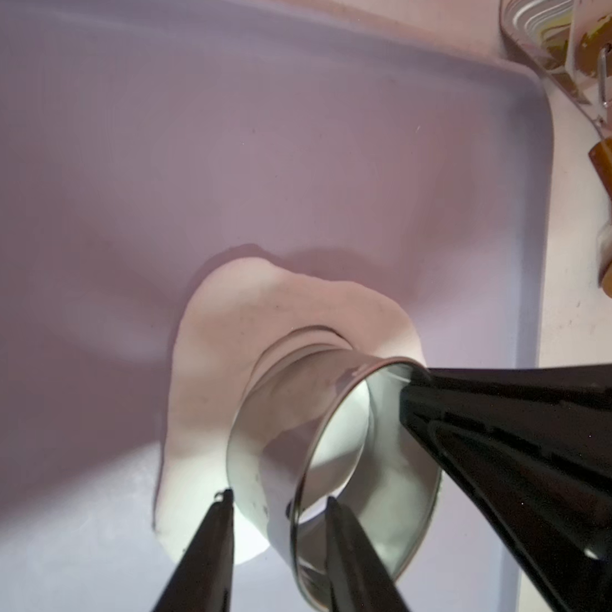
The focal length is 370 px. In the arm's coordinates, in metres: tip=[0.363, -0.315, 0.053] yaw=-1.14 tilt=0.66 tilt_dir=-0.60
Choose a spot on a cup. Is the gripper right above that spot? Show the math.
Cup: pixel (262, 436)
Where the gripper would land: (226, 471)
Offset right in the picture ≈ 0.008 m
Offset up in the picture ≈ 0.013 m
Picture right, in the arm's axes = (cos(yaw), sin(yaw)) = (cos(-1.14), sin(-1.14)) = (0.418, -0.909)
Picture up, in the arm's axes = (-sin(yaw), cos(yaw)) = (0.909, 0.418)
Move = offset right × picture right + offset up × picture up = 0.008 × (0.418, -0.909) + 0.013 × (0.909, 0.418) = (0.015, -0.002) m
Goal = tip + move = (0.363, -0.315) + (0.015, -0.002) = (0.378, -0.317) m
Distance to move = √(0.015² + (-0.002)²) = 0.015 m
Lined up (within 0.02 m)? 0.015 < 0.02, so yes
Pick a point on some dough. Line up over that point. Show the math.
Dough: pixel (262, 315)
Where the gripper would land: (226, 471)
Offset right in the picture ≈ 0.016 m
Offset up in the picture ≈ 0.045 m
Picture right, in the arm's axes = (cos(yaw), sin(yaw)) = (cos(-1.14), sin(-1.14)) = (0.418, -0.909)
Picture up, in the arm's axes = (-sin(yaw), cos(yaw)) = (0.909, 0.418)
Move = offset right × picture right + offset up × picture up = 0.016 × (0.418, -0.909) + 0.045 × (0.909, 0.418) = (0.048, 0.004) m
Goal = tip + move = (0.363, -0.315) + (0.048, 0.004) = (0.411, -0.311) m
Distance to move = √(0.048² + 0.004²) = 0.048 m
Lined up already (within 0.02 m)? 0.048 ≥ 0.02, so no
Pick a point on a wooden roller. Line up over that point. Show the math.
Wooden roller: pixel (608, 36)
Where the gripper would land: (226, 471)
Offset right in the picture ≈ 0.228 m
Offset up in the picture ≈ 0.175 m
Picture right, in the arm's axes = (cos(yaw), sin(yaw)) = (cos(-1.14), sin(-1.14)) = (0.418, -0.909)
Picture up, in the arm's axes = (-sin(yaw), cos(yaw)) = (0.909, 0.418)
Move = offset right × picture right + offset up × picture up = 0.228 × (0.418, -0.909) + 0.175 × (0.909, 0.418) = (0.254, -0.134) m
Goal = tip + move = (0.363, -0.315) + (0.254, -0.134) = (0.617, -0.449) m
Distance to move = √(0.254² + (-0.134)²) = 0.287 m
Lined up already (within 0.02 m)? 0.287 ≥ 0.02, so no
